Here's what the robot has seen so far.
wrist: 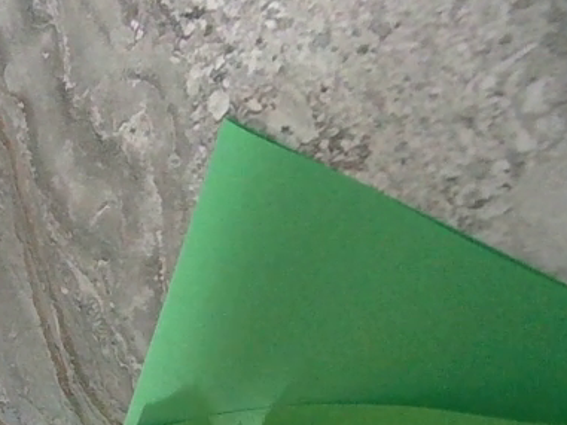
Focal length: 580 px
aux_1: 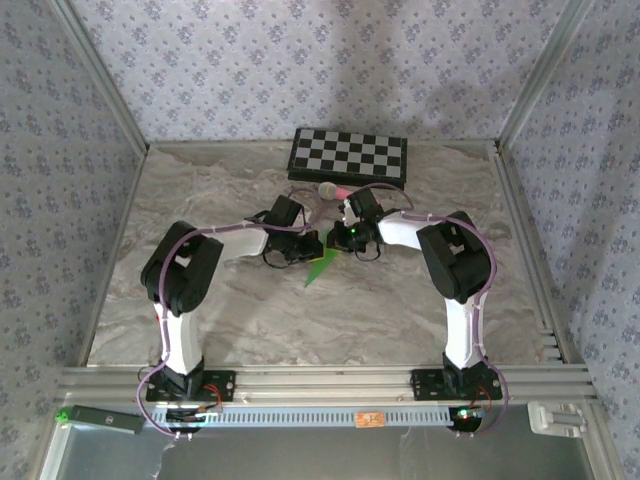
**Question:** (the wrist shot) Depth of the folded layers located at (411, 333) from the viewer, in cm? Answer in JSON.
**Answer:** {"result_cm": 7.3}

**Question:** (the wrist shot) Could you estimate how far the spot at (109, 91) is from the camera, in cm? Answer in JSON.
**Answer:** {"result_cm": 9.7}

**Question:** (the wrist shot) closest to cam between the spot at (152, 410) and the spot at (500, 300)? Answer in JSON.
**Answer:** {"result": "spot at (500, 300)"}

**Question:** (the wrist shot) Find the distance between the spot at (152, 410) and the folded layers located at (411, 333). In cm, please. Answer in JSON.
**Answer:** {"result_cm": 5.1}

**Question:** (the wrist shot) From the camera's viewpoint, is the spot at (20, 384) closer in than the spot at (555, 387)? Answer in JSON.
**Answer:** {"result": false}

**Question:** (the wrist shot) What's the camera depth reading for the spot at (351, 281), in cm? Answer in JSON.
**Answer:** {"result_cm": 7.6}

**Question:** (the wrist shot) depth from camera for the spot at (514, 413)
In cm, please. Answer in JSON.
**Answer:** {"result_cm": 6.7}

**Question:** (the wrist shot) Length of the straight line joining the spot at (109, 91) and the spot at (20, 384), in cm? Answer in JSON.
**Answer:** {"result_cm": 7.0}

